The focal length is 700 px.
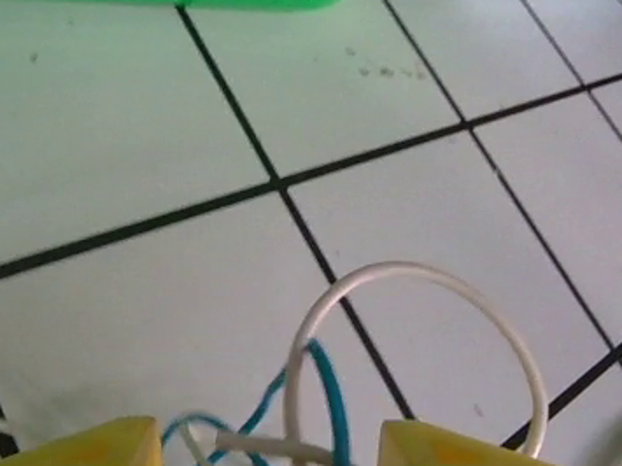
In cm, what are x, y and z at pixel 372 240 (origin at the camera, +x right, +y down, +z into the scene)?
(1.9, 0.2, 22.1)

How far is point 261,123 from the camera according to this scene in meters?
0.22

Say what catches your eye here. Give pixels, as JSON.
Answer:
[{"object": "cables", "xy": [296, 454]}]

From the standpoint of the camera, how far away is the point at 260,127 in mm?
217

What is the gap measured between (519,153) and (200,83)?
0.459 ft

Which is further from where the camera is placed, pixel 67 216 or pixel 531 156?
pixel 531 156

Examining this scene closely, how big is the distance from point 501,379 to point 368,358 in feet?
0.17

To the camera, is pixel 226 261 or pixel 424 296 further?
pixel 424 296

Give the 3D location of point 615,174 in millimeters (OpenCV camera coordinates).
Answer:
(135, -26, 318)

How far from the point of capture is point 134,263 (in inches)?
6.85

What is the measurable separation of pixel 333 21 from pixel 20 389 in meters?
0.18

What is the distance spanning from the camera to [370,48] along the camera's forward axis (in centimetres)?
26.5

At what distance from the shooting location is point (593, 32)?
0.37 meters

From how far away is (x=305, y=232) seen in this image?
0.21 meters

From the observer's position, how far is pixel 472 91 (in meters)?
0.29

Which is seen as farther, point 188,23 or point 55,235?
point 188,23

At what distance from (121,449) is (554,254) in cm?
21.9

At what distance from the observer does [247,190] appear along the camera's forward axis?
204 mm
